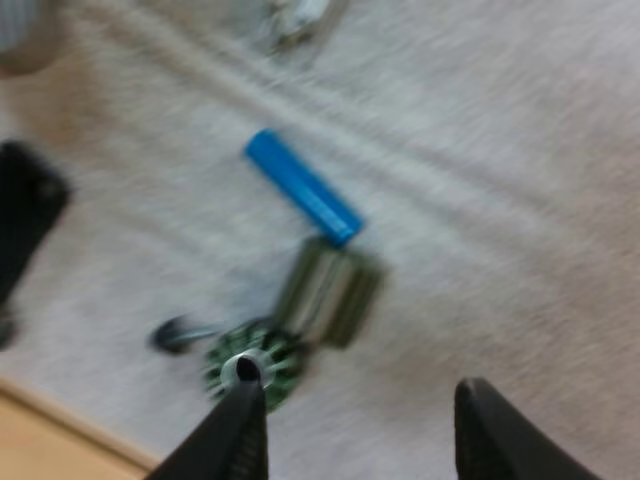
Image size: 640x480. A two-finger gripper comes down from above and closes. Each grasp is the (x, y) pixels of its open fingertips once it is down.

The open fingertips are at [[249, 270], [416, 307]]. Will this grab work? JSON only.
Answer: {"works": true}

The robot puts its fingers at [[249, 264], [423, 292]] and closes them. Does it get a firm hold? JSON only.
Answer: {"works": true}

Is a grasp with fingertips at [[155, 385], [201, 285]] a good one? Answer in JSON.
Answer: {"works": true}

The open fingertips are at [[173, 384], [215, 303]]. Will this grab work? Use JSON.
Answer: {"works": false, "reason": "slips"}

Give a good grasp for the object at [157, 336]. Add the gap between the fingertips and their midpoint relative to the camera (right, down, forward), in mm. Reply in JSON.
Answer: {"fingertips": [[163, 370], [196, 303]], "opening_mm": 37, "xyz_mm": [-73, 43, 302]}

